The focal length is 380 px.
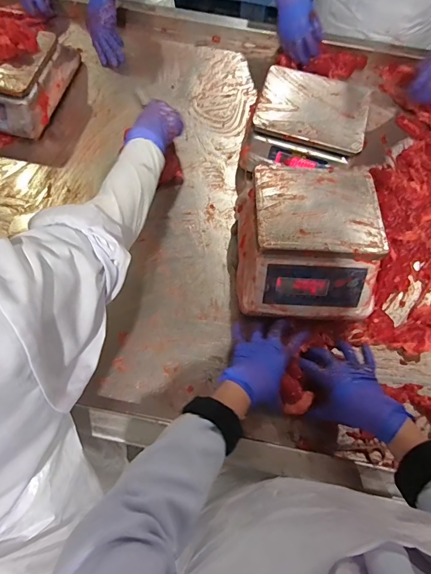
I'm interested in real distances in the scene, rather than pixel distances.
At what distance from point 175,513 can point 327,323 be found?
0.407m

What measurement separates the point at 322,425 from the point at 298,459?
92mm

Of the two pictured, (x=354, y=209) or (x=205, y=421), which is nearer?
(x=205, y=421)

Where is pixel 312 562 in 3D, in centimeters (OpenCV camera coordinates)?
(5.2, 14.8, 20.6)

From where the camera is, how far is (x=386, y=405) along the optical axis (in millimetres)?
526

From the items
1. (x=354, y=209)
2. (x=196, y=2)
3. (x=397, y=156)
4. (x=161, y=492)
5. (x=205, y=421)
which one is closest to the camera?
(x=161, y=492)

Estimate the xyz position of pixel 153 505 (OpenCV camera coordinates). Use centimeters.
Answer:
(-5.9, 21.1, 36.9)

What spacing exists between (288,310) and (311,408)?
0.160m

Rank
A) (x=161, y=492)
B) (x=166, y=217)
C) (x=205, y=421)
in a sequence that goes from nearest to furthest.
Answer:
(x=161, y=492) < (x=205, y=421) < (x=166, y=217)

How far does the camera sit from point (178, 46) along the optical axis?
3.326ft

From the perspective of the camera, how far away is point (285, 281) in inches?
24.96

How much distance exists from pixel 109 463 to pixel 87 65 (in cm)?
92.1

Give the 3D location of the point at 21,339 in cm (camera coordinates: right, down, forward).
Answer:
(-15.9, 4.3, 31.4)

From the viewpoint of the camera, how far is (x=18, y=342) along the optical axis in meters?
0.311

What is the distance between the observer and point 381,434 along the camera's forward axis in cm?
50.6

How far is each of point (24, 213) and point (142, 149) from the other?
329 mm

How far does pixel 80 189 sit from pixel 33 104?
0.203 meters

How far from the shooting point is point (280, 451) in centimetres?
56.1

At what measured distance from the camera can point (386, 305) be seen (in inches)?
28.55

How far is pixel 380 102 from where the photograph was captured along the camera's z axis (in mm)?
942

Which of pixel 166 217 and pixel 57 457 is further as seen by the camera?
pixel 166 217

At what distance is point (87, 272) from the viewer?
0.410m
